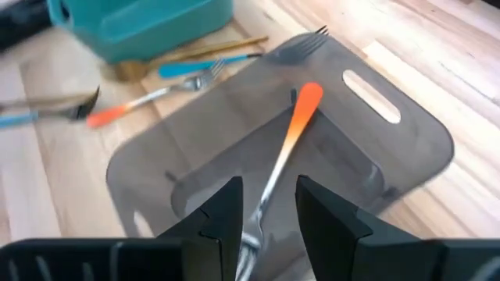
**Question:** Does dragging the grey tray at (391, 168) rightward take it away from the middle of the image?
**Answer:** yes

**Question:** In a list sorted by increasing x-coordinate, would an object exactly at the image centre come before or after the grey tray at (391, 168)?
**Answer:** before

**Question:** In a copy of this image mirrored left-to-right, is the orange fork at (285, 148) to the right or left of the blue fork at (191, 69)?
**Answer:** left

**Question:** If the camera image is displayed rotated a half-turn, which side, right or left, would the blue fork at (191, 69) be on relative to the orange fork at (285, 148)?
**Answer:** right

